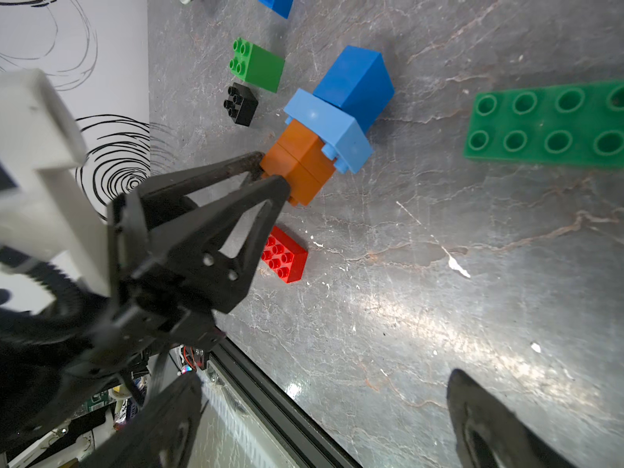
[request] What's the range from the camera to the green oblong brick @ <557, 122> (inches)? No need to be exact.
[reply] 4 in
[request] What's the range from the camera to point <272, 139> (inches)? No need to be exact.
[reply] 12 in
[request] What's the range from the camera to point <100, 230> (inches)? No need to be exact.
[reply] 6 in
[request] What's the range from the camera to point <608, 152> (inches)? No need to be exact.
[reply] 4 in
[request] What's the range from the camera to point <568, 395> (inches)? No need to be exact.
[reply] 5 in
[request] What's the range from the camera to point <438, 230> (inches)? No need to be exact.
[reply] 7 in
